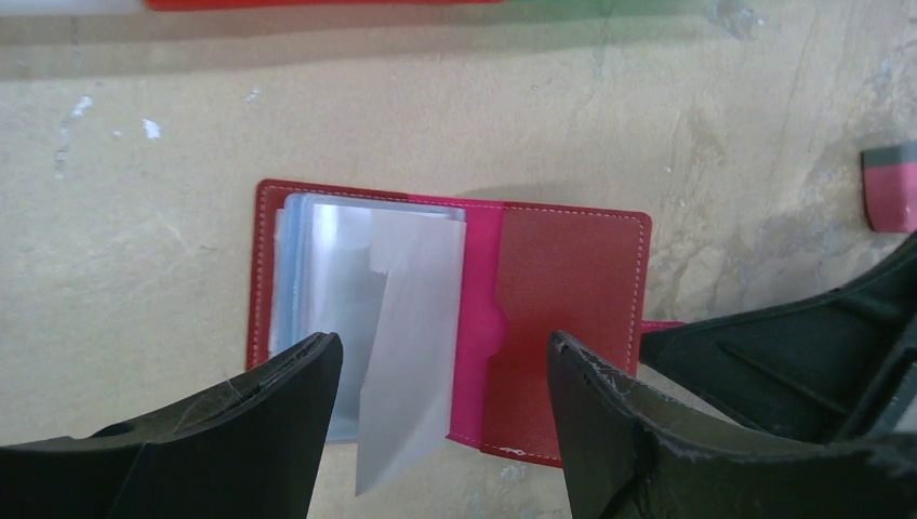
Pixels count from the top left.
fingertip-to-small pink block at column 889, row 181 lateral offset (mm; count left as positive) = -245
jaw tips to the small pink block at column 889, row 181 forward along the tool axis (mm) = 126
